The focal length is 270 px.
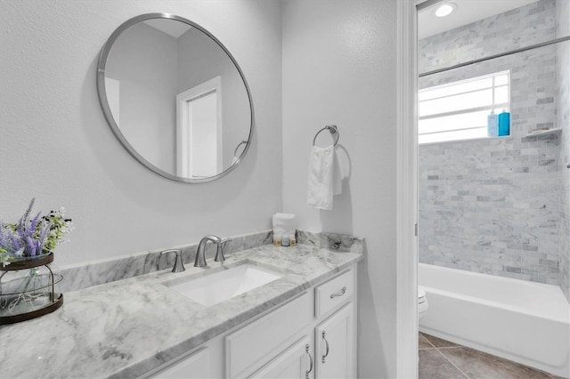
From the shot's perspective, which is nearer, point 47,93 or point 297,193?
point 47,93

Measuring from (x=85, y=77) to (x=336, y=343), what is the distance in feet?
4.94

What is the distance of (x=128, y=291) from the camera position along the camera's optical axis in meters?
0.94

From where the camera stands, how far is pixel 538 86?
2309 millimetres

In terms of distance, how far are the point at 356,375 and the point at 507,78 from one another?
9.41ft

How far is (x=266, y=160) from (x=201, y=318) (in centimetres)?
111

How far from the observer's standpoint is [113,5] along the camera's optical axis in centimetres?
105

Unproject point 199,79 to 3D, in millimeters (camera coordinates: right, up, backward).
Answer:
(-432, 553, -1348)

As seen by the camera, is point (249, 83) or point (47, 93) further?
point (249, 83)

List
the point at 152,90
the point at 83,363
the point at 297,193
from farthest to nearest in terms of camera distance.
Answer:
the point at 297,193 → the point at 152,90 → the point at 83,363

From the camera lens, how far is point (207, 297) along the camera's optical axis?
117 cm

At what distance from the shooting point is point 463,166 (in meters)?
2.69

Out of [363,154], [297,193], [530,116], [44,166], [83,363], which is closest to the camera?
[83,363]

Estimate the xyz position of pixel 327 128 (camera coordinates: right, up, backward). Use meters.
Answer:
(0.25, 0.35, -1.55)

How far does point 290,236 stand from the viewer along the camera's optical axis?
1.63m

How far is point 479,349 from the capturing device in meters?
1.96

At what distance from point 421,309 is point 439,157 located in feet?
5.36

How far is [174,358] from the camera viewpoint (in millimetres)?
641

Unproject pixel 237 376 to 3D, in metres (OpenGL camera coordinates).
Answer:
(-0.14, -0.55, -0.79)

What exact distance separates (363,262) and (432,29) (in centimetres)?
265

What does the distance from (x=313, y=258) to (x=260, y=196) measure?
530mm

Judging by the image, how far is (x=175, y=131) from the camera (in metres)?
1.25

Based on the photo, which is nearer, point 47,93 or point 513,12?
point 47,93
